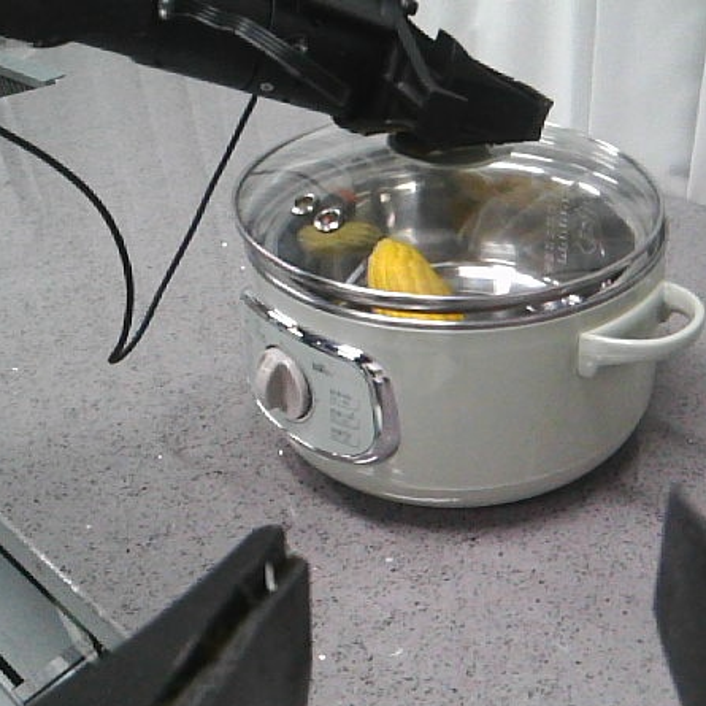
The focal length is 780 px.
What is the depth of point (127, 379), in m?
0.545
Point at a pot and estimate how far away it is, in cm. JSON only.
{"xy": [454, 399], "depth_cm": 37.1}
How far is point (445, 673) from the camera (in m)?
0.361
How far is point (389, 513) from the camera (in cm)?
44.1
